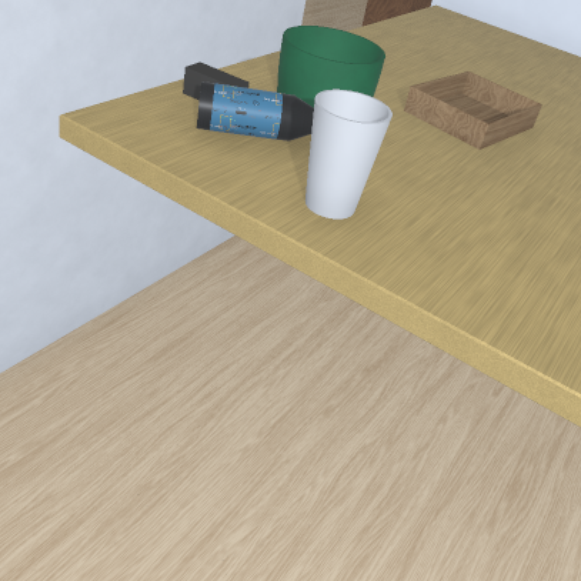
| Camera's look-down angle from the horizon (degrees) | 37° |
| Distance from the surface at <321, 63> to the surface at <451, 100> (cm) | 28.1 cm |
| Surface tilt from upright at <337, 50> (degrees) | 2° |
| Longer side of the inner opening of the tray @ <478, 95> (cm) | 15.4 cm |
